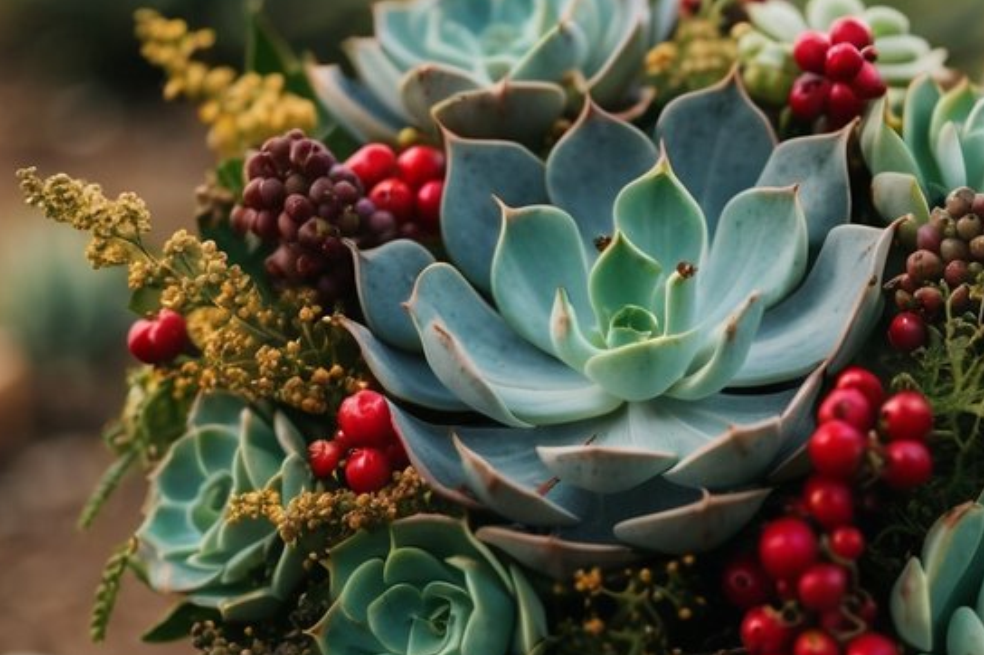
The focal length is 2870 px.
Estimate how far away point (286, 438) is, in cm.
64.5
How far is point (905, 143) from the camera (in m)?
0.649
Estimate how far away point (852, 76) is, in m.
0.666
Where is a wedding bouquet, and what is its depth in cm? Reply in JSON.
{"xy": [717, 446], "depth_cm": 59.2}
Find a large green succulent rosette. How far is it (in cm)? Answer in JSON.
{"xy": [624, 324], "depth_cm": 63.5}
